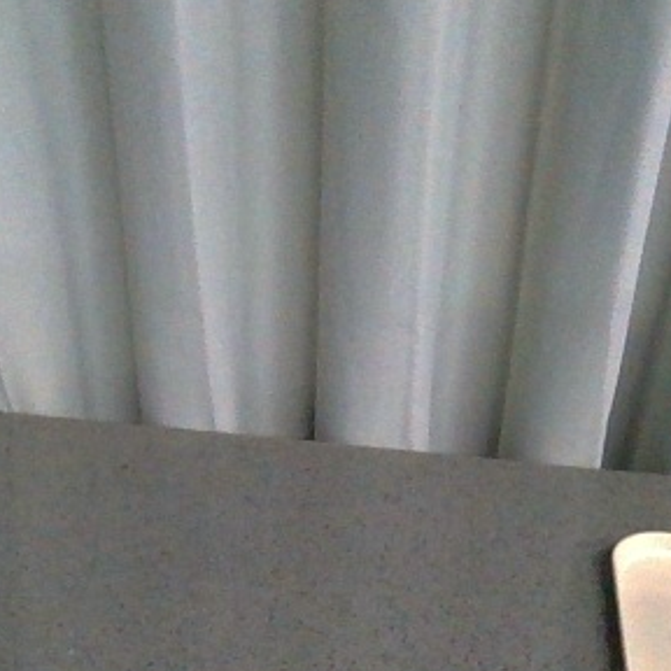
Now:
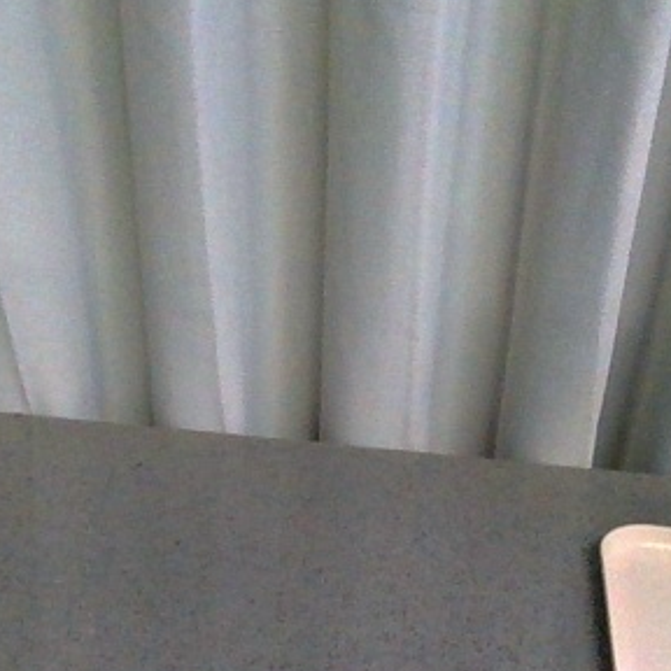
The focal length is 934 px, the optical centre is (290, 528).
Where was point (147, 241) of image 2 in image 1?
[131, 230]
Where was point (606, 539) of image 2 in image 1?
[619, 547]
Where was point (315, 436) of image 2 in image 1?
[310, 435]
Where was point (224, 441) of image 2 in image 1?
[214, 440]
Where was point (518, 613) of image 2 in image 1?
[525, 629]
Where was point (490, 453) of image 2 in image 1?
[494, 451]
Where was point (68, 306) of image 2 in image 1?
[50, 299]
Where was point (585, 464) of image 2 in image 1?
[594, 464]
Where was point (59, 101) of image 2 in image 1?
[36, 81]
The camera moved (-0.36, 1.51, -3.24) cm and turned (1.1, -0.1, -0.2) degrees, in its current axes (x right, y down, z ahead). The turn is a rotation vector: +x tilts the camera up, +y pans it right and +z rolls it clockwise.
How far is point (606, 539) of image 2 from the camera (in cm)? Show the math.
Same point in image 1: (619, 547)
Lens distortion: small
Corrected for the turn = (619, 547) rotated by (-1.1, 0.1, 0.2) degrees = (621, 566)
Shift in y = 566 - 539 = 27 px
Pixels from centre = 566 - 528 = 38 px
Depth = (focal length · move down - pixels from centre · move ahead) / shift = (934 · 1.51 - 38 · (-3.24)) / 27 = (1410.34 - (-123.12)) / 27 = 1533.46 / 27 = 56.8 cm
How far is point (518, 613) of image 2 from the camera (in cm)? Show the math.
Same point in image 1: (525, 629)
Lens distortion: small
Corrected for the turn = (525, 629) rotated by (-1.1, 0.1, 0.2) degrees = (527, 648)
Shift in y = 648 - 613 = 35 px
Pixels from centre = 648 - 528 = 120 px
Depth = (focal length · move down - pixels from centre · move ahead) / shift = (934 · 1.51 - 120 · (-3.24)) / 35 = (1410.34 - (-388.8)) / 35 = 1799.14 / 35 = 51.4 cm
